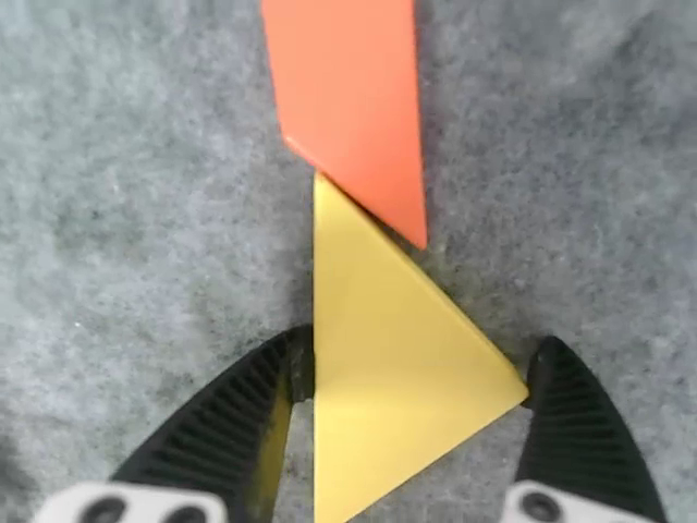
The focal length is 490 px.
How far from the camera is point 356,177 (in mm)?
93

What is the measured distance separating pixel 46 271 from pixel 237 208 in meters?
0.047

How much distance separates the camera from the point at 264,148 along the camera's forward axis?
10.0 cm

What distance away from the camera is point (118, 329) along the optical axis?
0.117 m

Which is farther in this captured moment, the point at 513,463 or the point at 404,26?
the point at 513,463

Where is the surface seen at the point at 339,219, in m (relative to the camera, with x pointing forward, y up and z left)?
(0.099, 0.009, 0.004)

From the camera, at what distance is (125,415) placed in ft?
0.411

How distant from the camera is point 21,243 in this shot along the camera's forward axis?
0.354ft

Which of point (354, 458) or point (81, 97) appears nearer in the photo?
point (81, 97)

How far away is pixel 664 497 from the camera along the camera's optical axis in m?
0.136

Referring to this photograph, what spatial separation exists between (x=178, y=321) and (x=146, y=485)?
0.046 metres

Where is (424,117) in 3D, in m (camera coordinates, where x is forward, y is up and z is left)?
(0.097, 0.029, -0.013)

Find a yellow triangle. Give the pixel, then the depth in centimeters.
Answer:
[387,372], 11.2 centimeters

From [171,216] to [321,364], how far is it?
0.153 feet

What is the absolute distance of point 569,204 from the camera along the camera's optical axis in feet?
0.339

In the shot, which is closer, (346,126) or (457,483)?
(346,126)

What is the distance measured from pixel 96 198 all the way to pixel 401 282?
67mm

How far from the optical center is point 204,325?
0.380 ft
